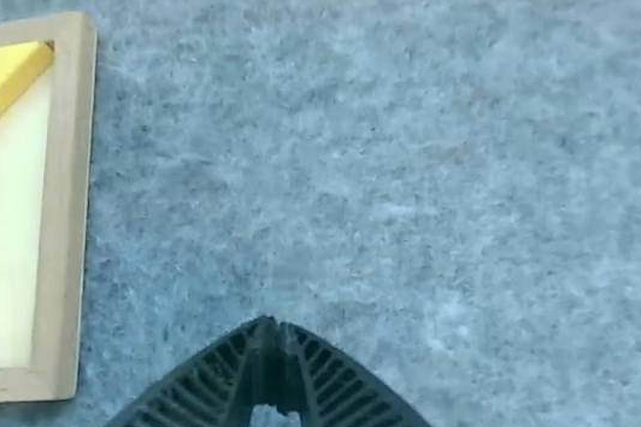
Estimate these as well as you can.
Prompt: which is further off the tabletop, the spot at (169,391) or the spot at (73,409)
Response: The spot at (169,391).

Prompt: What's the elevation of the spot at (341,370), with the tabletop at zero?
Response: 3.4 cm.

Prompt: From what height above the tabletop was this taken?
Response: 14.6 cm.

